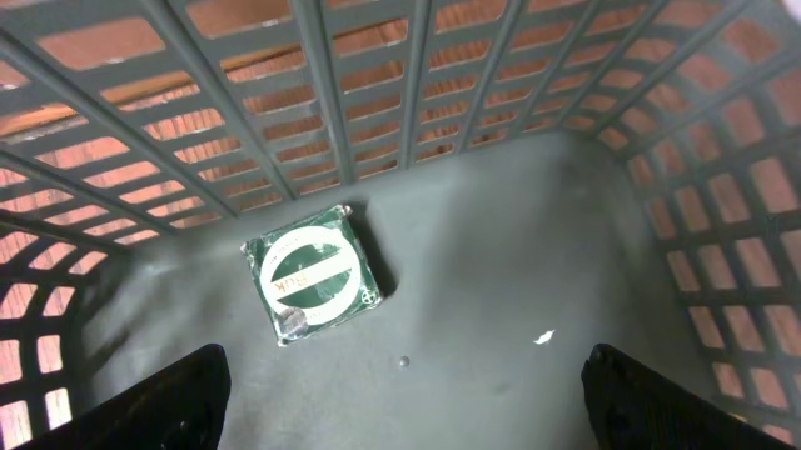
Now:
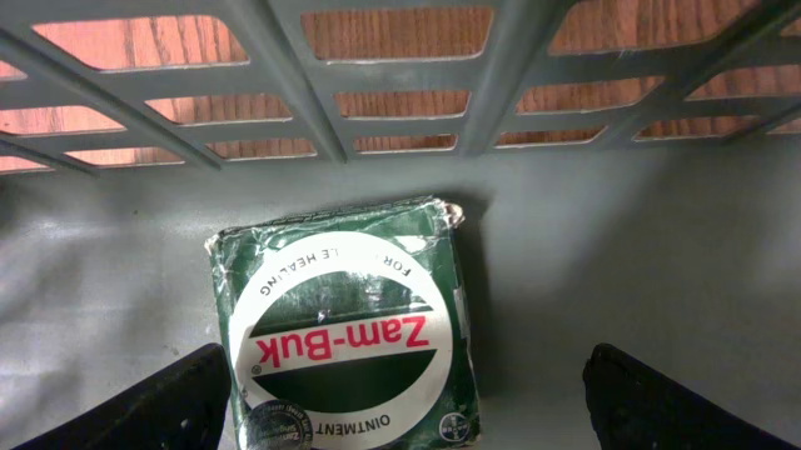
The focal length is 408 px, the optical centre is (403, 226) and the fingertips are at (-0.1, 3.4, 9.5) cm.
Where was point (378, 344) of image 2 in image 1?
[327, 272]
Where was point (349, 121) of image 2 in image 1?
[294, 180]
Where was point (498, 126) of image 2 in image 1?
[352, 168]
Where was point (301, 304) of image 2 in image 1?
[290, 263]
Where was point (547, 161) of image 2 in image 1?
[387, 179]
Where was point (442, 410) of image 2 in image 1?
[361, 291]
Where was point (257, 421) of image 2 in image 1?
[282, 319]
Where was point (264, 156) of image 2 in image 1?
[258, 205]
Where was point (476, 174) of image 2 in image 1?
[356, 192]
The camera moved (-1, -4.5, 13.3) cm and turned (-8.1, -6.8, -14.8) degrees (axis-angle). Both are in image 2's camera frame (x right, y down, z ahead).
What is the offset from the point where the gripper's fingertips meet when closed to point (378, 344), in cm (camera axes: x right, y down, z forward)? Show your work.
In image 1: (327, 272)
Lens distortion: small
Without the rotation = (327, 272) rotated by (8.1, 6.8, 14.8) degrees = (374, 200)
Shift in y = 200 - 344 = -144 px
Pixels from centre = 200 - 226 = -26 px
Depth = (focal length * move down - pixels from centre * move ahead) / shift = (408 * (-4.5) - (-26) * 13.3) / (-144) = (-1836 - (-345.8)) / (-144) = -1490.2 / (-144) = 10.3 cm
Right of the camera = (x - centre x) * depth / focal length = (378 - 403) * 10.3 / 408 = -0.6 cm
Down from the camera = (y - centre y) * depth / focal length = (344 - 226) * 10.3 / 408 = 3.0 cm
Offset = (right, down, depth) - fingertips = (-0.6, 3.0, 10.3) - (-0.1, 3.4, 9.5) = (-0.5, -0.4, 0.8) cm
Between the fingers? maybe
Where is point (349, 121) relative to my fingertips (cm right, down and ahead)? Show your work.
In image 1: (294, 180)
Lens distortion: small, but there's too little parallax to triangulate reliably
Estimated depth ~ 9.2 cm
Right of the camera = (x - centre x) * depth / focal length = (349 - 403) * 9.2 / 408 = -1.2 cm
Down from the camera = (y - centre y) * depth / focal length = (121 - 226) * 9.2 / 408 = -2.4 cm
Offset = (right, down, depth) - fingertips = (-1.2, -2.4, 9.2) - (-0.1, 3.4, 9.5) = (-1.1, -5.8, -0.3) cm
Between the fingers? no
